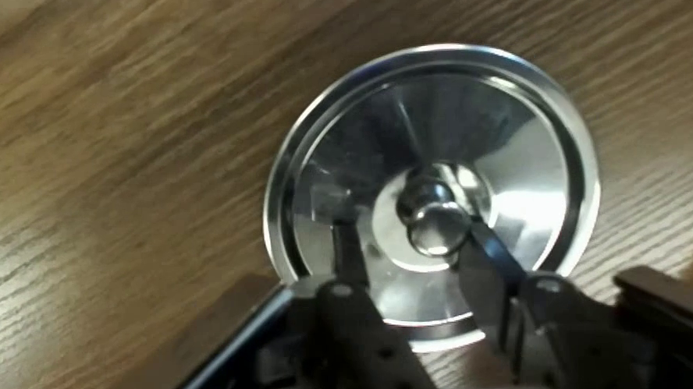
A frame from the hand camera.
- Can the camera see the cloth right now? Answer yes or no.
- no
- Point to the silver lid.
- (446, 107)
